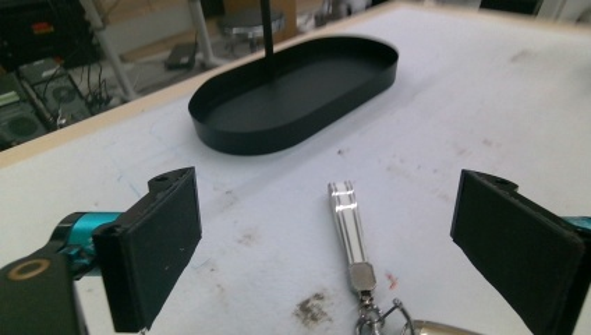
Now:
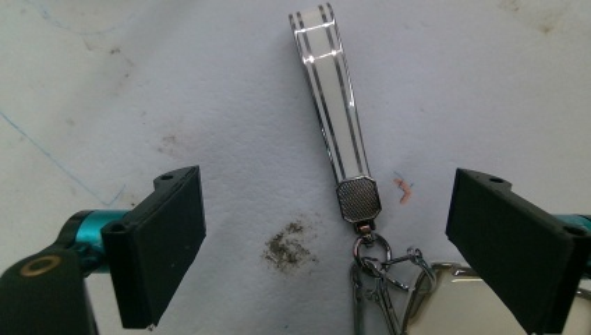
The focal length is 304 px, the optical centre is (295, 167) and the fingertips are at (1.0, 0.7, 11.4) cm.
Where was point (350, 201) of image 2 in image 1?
[357, 276]
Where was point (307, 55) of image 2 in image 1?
[339, 205]
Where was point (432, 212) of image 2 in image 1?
[411, 296]
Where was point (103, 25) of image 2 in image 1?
[227, 181]
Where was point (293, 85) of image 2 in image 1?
[327, 219]
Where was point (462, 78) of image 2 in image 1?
[422, 225]
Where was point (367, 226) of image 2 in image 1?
[367, 296]
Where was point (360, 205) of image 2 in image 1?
[363, 279]
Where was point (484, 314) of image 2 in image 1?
out of view
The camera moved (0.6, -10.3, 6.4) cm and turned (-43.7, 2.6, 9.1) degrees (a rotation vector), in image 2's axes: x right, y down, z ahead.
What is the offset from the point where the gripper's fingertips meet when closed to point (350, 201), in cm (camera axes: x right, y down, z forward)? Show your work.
Same point in image 1: (357, 276)
Lens distortion: small
Corrected for the turn = (357, 276) rotated by (43.7, -2.6, -9.1) degrees = (342, 22)
Shift in y = 22 - 201 = -179 px
Pixels from centre = 22 - 167 = -145 px
Depth = (focal length · move down - pixels from centre · move ahead) / shift = (304 · (-10.3) - (-145) · 6.4) / (-179) = (-3131.2 - (-928)) / (-179) = -2203.2 / (-179) = 12.3 cm
Right of the camera = (x - centre x) · depth / focal length = (350 - 295) · 12.3 / 304 = 2.2 cm
Down from the camera = (y - centre y) · depth / focal length = (201 - 167) · 12.3 / 304 = 1.4 cm
Offset = (right, down, depth) - fingertips = (2.2, 1.4, 12.3) - (1.0, 0.7, 11.4) = (1.2, 0.7, 0.9) cm
Is that point where the fingertips would close? maybe
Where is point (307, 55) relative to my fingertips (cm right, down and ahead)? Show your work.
Same point in image 1: (339, 205)
Lens distortion: small
Corrected for the turn = (339, 205) rotated by (43.7, -2.6, -9.1) degrees = (318, -66)
Shift in y = -66 - 55 = -121 px
Pixels from centre = -66 - 167 = -233 px
Depth = (focal length · move down - pixels from centre · move ahead) / shift = (304 · (-10.3) - (-233) · 6.4) / (-121) = (-3131.2 - (-1491.2)) / (-121) = -1640 / (-121) = 13.6 cm
Right of the camera = (x - centre x) · depth / focal length = (307 - 295) · 13.6 / 304 = 0.5 cm
Down from the camera = (y - centre y) · depth / focal length = (55 - 167) · 13.6 / 304 = -5.0 cm
Offset = (right, down, depth) - fingertips = (0.5, -5.0, 13.6) - (1.0, 0.7, 11.4) = (-0.5, -5.7, 2.2) cm
Is that point where the fingertips would close? no
